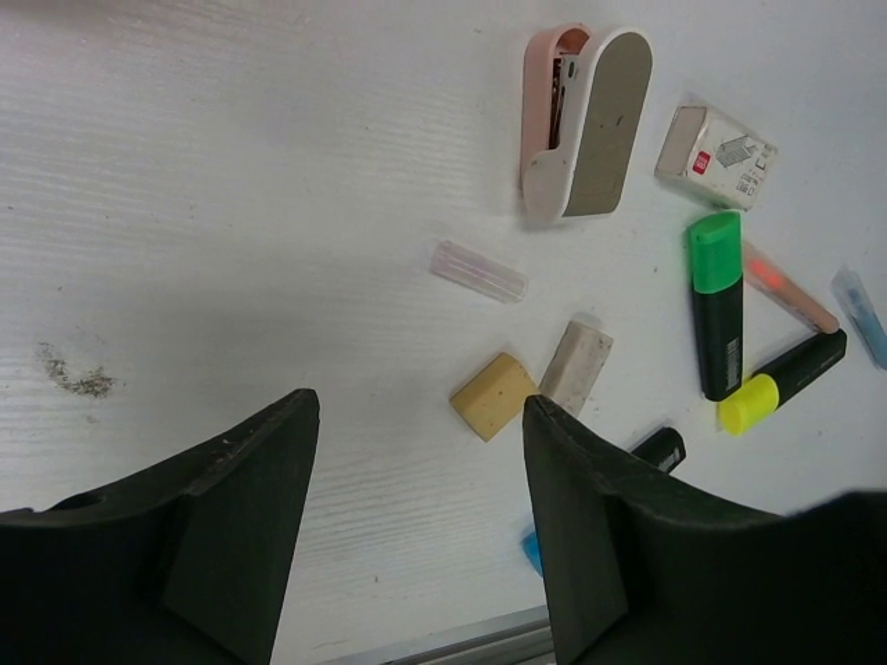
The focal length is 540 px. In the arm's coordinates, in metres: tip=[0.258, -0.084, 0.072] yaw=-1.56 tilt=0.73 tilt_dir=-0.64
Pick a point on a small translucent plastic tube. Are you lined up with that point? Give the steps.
Small translucent plastic tube: at (458, 263)
Spot straight below the gripper: (348, 343)
Offset right in the picture: about 0.043 m
Offset up in the picture: about 0.026 m
Picture right, in the arm's axes = (cos(yaw), sin(yaw)) = (cos(-1.56), sin(-1.56)) = (0.011, -1.000)
Picture up, in the arm's axes = (-sin(yaw), cos(yaw)) = (1.000, 0.011)
Move = offset right * picture right + offset up * picture up = 0.043 * (0.011, -1.000) + 0.026 * (1.000, 0.011) = (0.026, -0.043) m
New position = tip + move = (0.258, -0.084) + (0.026, -0.043) = (0.284, -0.127) m
Distance to move = sqrt(0.026^2 + (-0.043)^2) = 0.050 m
Lined up (within 0.02 m)? 0.050 >= 0.02, so no
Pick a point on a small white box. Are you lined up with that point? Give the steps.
Small white box: at (713, 158)
Spot straight below the gripper: (348, 343)
Offset right in the picture: about 0.156 m
Offset up in the picture: about 0.065 m
Picture right, in the arm's axes = (cos(yaw), sin(yaw)) = (cos(-1.56), sin(-1.56)) = (0.011, -1.000)
Picture up, in the arm's axes = (-sin(yaw), cos(yaw)) = (1.000, 0.011)
Move = offset right * picture right + offset up * picture up = 0.156 * (0.011, -1.000) + 0.065 * (1.000, 0.011) = (0.067, -0.155) m
New position = tip + move = (0.258, -0.084) + (0.067, -0.155) = (0.325, -0.239) m
Distance to move = sqrt(0.067^2 + (-0.155)^2) = 0.169 m
Lined up (within 0.02 m)? 0.169 >= 0.02, so no
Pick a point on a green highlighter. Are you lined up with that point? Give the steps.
Green highlighter: at (715, 236)
Spot straight below the gripper: (348, 343)
Offset right in the picture: about 0.168 m
Offset up in the picture: about 0.031 m
Picture right, in the arm's axes = (cos(yaw), sin(yaw)) = (cos(-1.56), sin(-1.56)) = (0.011, -1.000)
Picture up, in the arm's axes = (-sin(yaw), cos(yaw)) = (1.000, 0.011)
Move = offset right * picture right + offset up * picture up = 0.168 * (0.011, -1.000) + 0.031 * (1.000, 0.011) = (0.033, -0.168) m
New position = tip + move = (0.258, -0.084) + (0.033, -0.168) = (0.291, -0.252) m
Distance to move = sqrt(0.033^2 + (-0.168)^2) = 0.171 m
Lined up (within 0.02 m)? 0.171 >= 0.02, so no
